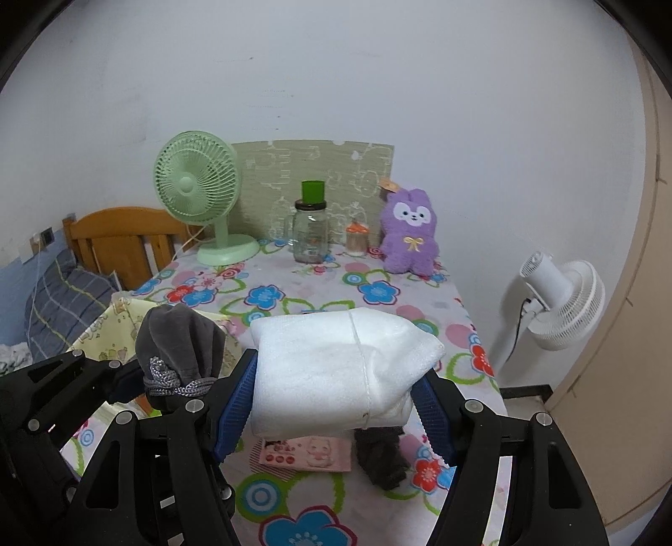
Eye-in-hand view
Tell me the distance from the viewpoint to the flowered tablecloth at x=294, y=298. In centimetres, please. 47.9
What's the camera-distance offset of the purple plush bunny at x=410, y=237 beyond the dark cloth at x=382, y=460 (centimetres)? 35.3
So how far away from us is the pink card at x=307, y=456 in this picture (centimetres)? 21.9
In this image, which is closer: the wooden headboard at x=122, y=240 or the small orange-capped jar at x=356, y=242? small orange-capped jar
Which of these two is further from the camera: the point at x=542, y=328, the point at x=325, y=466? point at x=542, y=328
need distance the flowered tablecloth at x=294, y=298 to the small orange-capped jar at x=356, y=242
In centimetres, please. 23.7
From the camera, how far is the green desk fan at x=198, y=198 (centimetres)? 46.1
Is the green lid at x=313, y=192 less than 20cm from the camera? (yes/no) no
